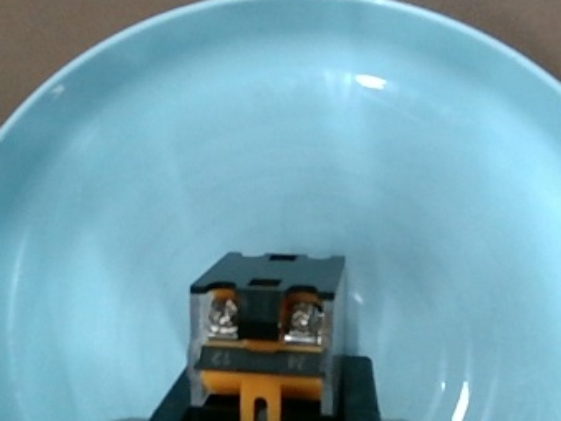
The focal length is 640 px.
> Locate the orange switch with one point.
265,340
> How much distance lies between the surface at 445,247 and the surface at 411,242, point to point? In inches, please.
0.3 inches
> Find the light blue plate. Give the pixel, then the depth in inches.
328,150, 6.3 inches
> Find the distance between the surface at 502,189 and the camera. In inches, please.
6.1 inches
